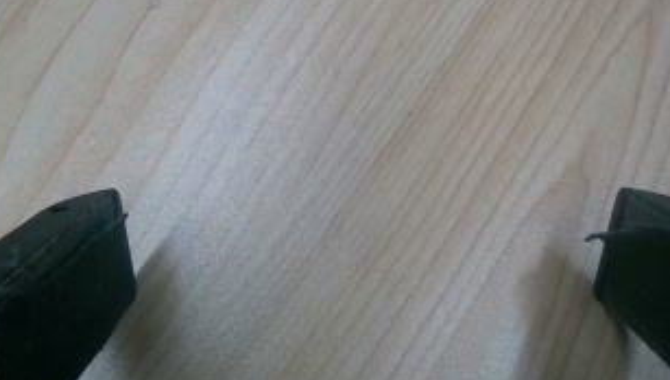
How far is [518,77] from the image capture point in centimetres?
11.8

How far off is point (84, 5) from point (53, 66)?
2.1cm

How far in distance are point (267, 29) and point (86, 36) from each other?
0.05 meters

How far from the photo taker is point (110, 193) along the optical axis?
0.264 ft

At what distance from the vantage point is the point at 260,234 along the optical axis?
0.10 meters

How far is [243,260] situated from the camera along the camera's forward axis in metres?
0.10

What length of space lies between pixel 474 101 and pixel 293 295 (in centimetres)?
6.3

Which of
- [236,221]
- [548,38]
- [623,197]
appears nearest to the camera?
[623,197]

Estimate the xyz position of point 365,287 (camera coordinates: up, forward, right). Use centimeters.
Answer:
(-2.0, 9.6, 0.6)

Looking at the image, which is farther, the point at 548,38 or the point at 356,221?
the point at 548,38

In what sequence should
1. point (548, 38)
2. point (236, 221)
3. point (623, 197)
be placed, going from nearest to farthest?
point (623, 197) → point (236, 221) → point (548, 38)

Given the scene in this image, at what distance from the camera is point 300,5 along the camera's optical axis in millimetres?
128

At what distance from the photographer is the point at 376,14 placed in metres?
0.13

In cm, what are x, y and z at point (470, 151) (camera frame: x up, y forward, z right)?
(0.9, 10.9, 3.1)

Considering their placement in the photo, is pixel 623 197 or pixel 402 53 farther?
pixel 402 53

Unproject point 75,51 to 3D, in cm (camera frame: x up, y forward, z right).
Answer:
(3.5, 12.1, -6.6)

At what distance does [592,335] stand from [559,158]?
0.04m

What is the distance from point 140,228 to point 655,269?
9.6 centimetres

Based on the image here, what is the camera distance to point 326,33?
0.12m

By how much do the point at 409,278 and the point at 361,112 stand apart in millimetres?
41

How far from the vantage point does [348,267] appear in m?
0.10

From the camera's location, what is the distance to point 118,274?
0.258 ft

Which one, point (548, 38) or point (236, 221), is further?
point (548, 38)
